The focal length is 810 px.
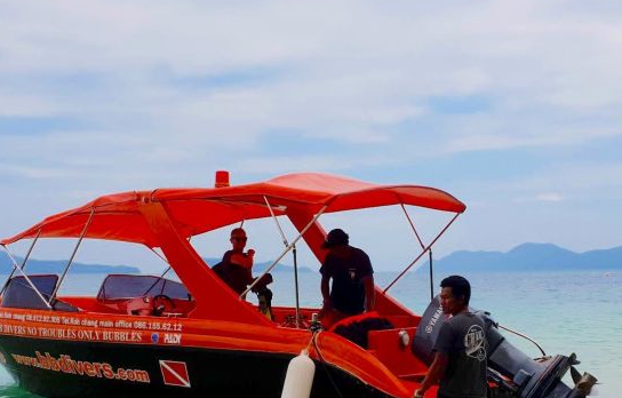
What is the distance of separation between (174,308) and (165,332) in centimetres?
242

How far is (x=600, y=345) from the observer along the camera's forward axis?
17814 mm

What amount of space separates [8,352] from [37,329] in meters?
1.09

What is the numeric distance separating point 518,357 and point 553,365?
374 millimetres

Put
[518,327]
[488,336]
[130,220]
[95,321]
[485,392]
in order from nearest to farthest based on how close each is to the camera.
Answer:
[485,392], [488,336], [95,321], [130,220], [518,327]

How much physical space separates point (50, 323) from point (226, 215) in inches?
95.9

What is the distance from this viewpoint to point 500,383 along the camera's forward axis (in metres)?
6.98

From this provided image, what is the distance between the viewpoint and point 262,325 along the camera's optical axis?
24.0 ft

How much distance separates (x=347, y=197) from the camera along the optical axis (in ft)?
24.2

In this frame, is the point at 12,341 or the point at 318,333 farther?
the point at 12,341

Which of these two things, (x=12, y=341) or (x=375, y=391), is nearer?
(x=375, y=391)

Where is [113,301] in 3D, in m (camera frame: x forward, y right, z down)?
(11.16, -2.68, 1.40)

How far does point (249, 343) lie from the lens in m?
7.25

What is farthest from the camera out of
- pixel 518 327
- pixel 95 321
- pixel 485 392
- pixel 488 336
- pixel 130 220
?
pixel 518 327

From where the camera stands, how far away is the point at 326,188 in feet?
25.4

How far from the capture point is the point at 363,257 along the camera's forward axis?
26.7 ft

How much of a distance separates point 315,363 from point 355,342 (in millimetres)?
728

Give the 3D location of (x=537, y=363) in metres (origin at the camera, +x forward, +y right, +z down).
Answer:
(7.10, 2.04, 1.48)

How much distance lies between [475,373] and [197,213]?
5047 millimetres

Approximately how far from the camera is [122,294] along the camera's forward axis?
11387 millimetres

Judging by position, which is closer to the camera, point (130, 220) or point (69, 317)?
point (69, 317)

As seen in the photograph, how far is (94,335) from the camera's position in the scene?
8.54 m

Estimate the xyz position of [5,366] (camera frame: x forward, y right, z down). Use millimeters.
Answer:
(10634, -3938, 2172)
